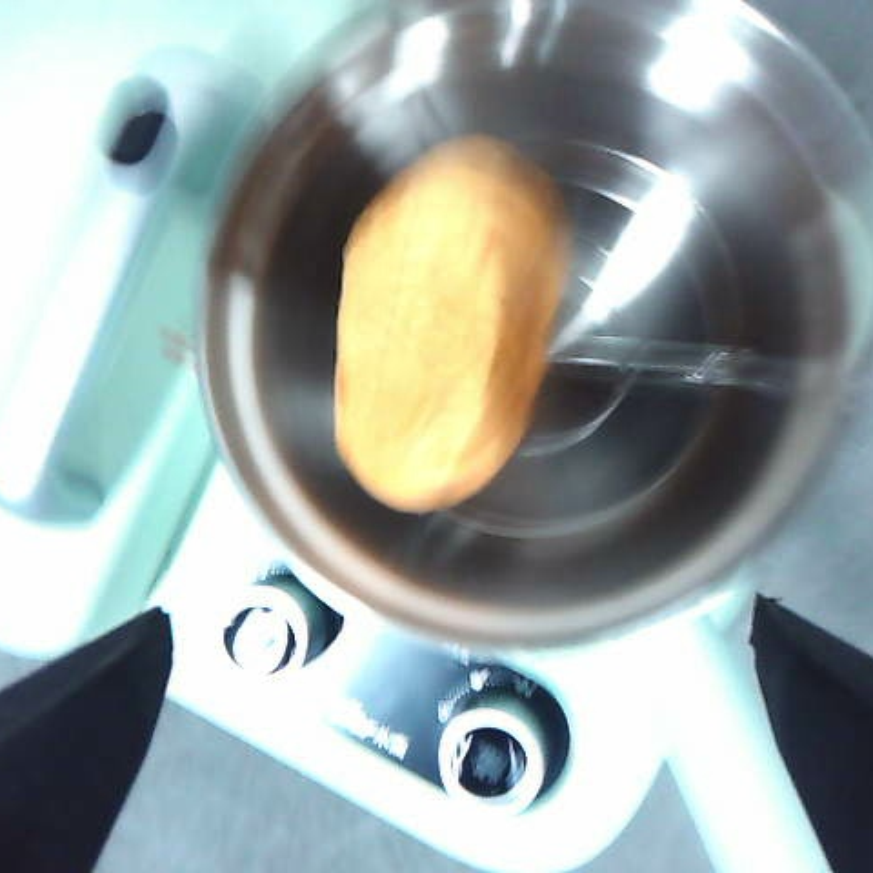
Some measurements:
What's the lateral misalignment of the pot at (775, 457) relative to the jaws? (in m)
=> 0.070 meters to the right.
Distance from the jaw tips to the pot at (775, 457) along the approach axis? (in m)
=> 0.067 meters.
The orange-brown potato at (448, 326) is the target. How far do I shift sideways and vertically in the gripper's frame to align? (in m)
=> 0.004 meters to the left and 0.026 meters up.
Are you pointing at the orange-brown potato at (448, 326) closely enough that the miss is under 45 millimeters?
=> Yes.
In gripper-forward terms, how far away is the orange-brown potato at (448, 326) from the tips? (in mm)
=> 86 millimeters.
